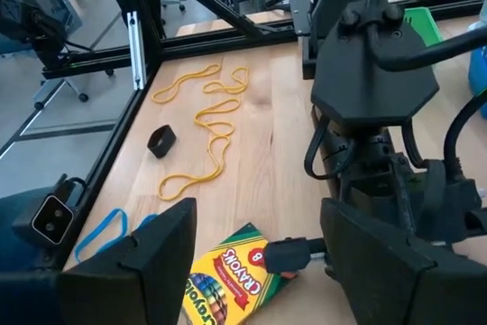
> Suppose the photo fades out column by column, beginning on the right. Is the blue basket seen at (483, 67) gone before the middle of the picture?
[A] yes
[B] no
[A] yes
> Which side edge, right or left, would the blue basket seen at (483, 67) leave the frame through if it took the shortest horizontal path out?
[A] right
[B] left
[A] right
